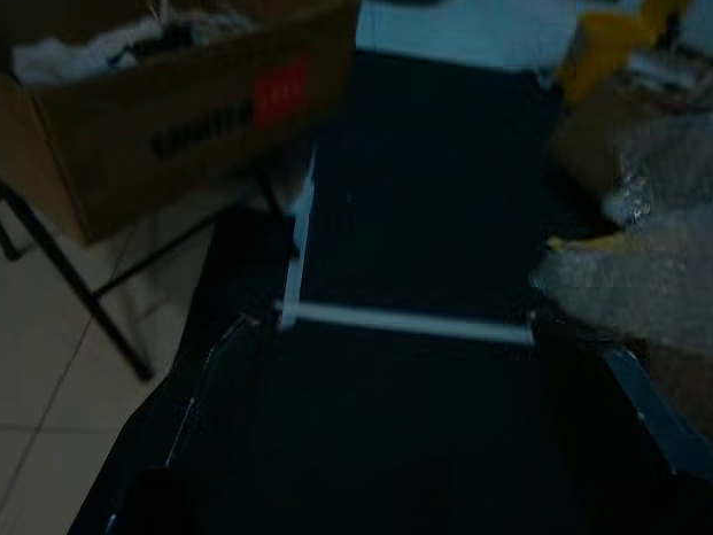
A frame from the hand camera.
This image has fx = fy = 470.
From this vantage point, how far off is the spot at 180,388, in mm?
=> 76 millimetres
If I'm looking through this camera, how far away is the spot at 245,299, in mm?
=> 940 millimetres
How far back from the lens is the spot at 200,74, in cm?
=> 45.9 centimetres
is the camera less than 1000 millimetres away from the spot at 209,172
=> yep
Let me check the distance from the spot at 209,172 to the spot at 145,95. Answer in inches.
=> 5.4 inches
